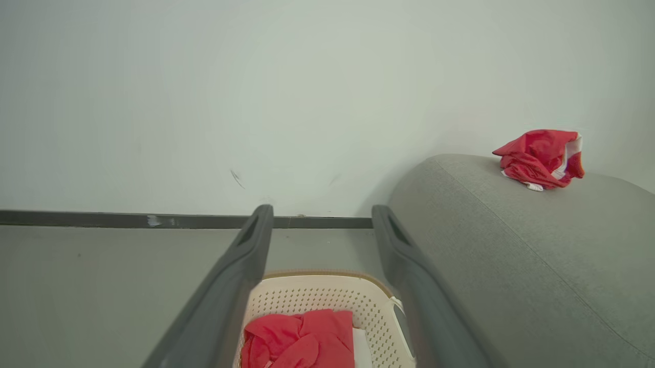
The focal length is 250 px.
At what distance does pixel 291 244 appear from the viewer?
691 millimetres

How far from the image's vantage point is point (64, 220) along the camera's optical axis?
1.811 feet

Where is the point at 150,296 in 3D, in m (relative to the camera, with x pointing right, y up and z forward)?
(-0.350, -0.233, 0.487)

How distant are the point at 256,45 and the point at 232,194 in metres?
0.358

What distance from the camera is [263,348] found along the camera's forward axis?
0.428 meters

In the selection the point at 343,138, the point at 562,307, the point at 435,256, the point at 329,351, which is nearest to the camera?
the point at 562,307

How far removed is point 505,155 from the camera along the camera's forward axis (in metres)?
0.550

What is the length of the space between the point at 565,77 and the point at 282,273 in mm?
869

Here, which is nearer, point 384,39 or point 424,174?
point 384,39

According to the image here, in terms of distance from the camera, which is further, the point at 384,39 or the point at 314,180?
the point at 314,180

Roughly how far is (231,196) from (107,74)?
0.345 metres

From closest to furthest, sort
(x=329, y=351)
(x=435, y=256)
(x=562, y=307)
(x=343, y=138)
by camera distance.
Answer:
(x=562, y=307) → (x=329, y=351) → (x=435, y=256) → (x=343, y=138)

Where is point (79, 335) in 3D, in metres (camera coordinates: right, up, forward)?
(-0.422, -0.267, 0.402)

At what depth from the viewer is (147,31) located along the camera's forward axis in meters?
0.401

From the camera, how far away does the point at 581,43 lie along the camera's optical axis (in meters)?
0.592

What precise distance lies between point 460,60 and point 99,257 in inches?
35.39

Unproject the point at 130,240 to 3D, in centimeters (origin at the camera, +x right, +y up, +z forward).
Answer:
(-45.6, -14.3, 57.2)

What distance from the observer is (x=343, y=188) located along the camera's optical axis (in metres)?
0.716

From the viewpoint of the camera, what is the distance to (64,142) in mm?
466

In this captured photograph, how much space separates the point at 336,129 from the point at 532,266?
0.448m

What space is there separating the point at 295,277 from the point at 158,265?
32.6 centimetres

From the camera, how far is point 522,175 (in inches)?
20.04

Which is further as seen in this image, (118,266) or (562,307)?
(118,266)
